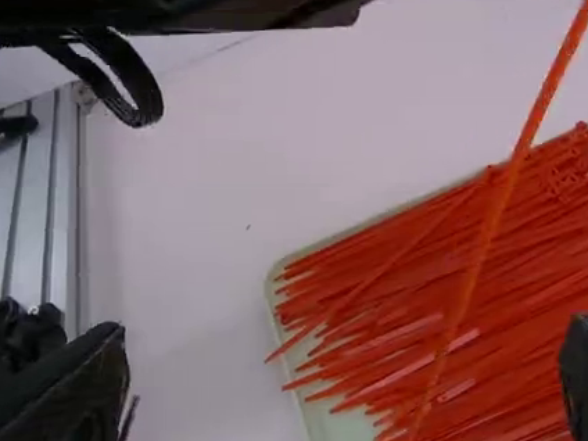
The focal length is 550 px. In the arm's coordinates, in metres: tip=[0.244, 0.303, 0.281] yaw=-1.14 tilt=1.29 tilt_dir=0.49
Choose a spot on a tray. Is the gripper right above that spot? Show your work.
Tray: at (311, 413)
Where the gripper would land: below the image
Offset right in the image ≈ -0.092 m
Offset up in the image ≈ 0.117 m
Image right, in the arm's axes = (cos(yaw), sin(yaw)) = (cos(-1.14), sin(-1.14)) = (0.418, -0.909)
Image up, in the arm's axes = (-sin(yaw), cos(yaw)) = (0.909, 0.418)
Move = offset right · image right + offset up · image up = -0.092 · (0.418, -0.909) + 0.117 · (0.909, 0.418) = (0.068, 0.133) m
New position = tip + move = (0.244, 0.303) + (0.068, 0.133) = (0.312, 0.436) m
Length of the move = √(0.068² + 0.133²) = 0.149 m
Lined up (within 0.02 m)? 0.149 ≥ 0.02, so no
